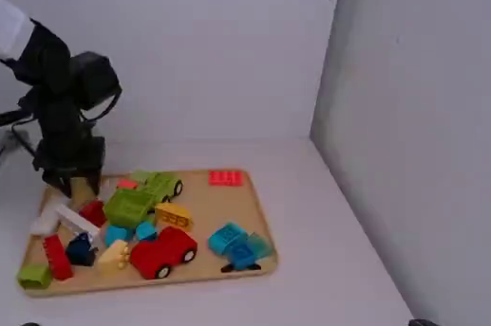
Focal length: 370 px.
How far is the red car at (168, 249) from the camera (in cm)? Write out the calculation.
True size ≈ 9.0 cm
Opposite edges: (138, 269), (189, 236)
Size in pixels = √((189 − 138)² + (269 − 236)²) = 61 px
Distance = focal length × true size ÷ size in pixels = 370 × 9.0 ÷ 61 = 54.6 cm
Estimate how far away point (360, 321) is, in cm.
50.5
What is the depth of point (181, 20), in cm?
68.5
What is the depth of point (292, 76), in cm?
78.3
